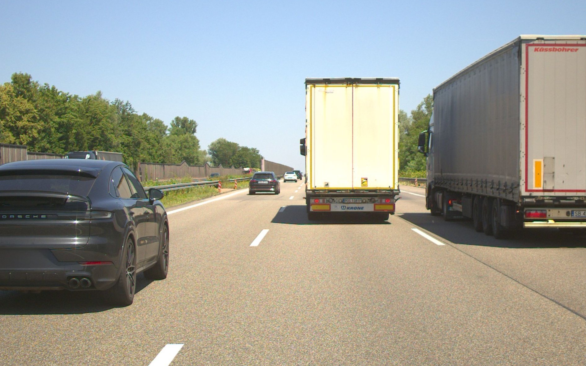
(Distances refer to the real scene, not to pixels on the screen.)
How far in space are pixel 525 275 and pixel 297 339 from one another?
6.54m

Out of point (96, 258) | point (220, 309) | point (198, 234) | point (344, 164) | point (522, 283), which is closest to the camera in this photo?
point (96, 258)

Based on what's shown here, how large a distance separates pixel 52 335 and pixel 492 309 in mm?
4795

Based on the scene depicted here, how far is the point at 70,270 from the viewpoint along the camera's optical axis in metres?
9.19

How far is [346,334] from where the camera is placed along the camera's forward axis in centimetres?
970

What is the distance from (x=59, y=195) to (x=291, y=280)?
5.73 meters

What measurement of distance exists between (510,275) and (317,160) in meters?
12.9

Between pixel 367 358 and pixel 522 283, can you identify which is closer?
pixel 367 358

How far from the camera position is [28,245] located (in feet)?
30.0

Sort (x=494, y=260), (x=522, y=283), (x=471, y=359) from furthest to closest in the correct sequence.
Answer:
(x=494, y=260) > (x=522, y=283) > (x=471, y=359)

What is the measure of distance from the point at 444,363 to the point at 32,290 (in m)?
3.53

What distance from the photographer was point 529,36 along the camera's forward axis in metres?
19.8

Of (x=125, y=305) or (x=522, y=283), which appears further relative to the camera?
(x=522, y=283)

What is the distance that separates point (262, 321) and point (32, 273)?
8.50 feet

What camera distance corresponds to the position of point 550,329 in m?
10.1

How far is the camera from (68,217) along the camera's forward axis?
9327 millimetres

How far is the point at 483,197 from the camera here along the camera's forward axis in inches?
1043

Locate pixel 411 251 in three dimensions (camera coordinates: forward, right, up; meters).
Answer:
(19.65, 2.19, -1.27)

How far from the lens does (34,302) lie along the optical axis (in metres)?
9.55

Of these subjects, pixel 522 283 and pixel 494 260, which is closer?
pixel 522 283

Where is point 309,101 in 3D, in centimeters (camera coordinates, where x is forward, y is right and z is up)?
(2794, 45, 214)

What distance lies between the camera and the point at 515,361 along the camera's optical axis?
8419 millimetres

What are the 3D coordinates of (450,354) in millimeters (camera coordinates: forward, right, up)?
(8782, 1302, -1405)
